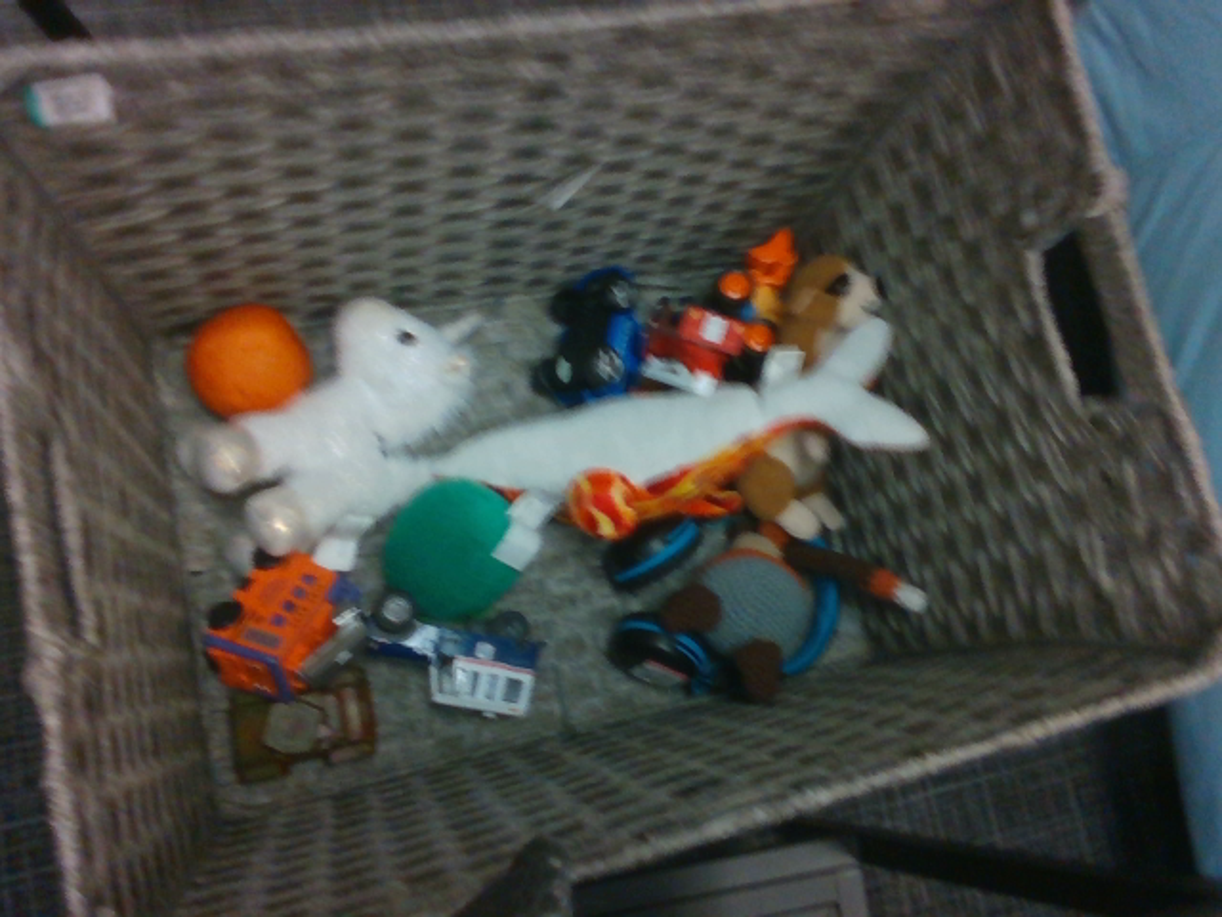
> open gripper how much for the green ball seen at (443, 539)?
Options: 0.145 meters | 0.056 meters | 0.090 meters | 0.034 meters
0.090 meters
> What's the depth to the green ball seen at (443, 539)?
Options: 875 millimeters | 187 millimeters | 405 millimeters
875 millimeters
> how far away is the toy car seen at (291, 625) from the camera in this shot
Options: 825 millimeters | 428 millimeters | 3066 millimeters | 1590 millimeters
825 millimeters
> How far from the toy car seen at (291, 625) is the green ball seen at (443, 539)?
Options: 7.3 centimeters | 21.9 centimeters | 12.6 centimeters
12.6 centimeters
